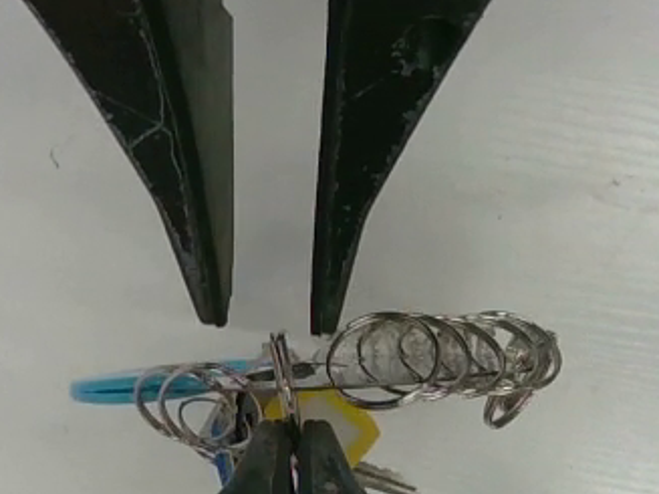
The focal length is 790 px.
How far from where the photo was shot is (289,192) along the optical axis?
1.106ft

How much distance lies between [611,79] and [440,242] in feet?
0.295

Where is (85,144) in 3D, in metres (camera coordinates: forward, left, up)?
(0.359, 0.111, 0.046)

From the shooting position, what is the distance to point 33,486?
1.162ft

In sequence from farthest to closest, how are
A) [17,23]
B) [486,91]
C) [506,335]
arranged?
[17,23] → [486,91] → [506,335]

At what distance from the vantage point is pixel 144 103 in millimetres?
120

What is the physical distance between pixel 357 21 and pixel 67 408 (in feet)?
0.976

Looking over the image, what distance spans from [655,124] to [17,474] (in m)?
0.315

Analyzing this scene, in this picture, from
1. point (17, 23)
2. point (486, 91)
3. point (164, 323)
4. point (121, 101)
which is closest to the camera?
point (121, 101)

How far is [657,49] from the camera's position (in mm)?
310

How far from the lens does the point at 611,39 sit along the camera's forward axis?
314 millimetres

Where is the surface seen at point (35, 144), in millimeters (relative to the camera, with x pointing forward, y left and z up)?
(365, 136, 47)

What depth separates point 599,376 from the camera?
1.003 ft

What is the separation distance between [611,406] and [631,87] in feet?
0.403

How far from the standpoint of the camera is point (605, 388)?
0.305 metres

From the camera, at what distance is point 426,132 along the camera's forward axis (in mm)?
327

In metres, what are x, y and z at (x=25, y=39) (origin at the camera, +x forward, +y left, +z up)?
(0.369, 0.141, 0.095)

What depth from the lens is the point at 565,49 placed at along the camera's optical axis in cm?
31.8

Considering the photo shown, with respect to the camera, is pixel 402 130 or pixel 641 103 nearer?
pixel 402 130

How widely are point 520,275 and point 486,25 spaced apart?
100 mm

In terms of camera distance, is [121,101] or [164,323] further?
[164,323]

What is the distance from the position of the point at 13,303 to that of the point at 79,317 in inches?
1.39

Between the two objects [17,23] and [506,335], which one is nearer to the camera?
[506,335]
